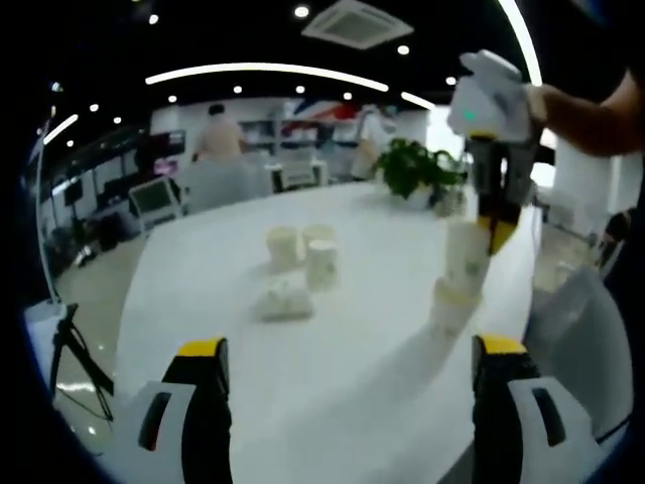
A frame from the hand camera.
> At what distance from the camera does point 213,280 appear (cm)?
40.5 cm
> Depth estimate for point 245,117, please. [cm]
397.2 cm
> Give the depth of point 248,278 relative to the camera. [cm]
42.0 cm
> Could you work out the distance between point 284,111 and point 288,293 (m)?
5.629 m
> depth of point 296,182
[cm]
287.6 cm
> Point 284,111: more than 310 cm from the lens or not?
Yes
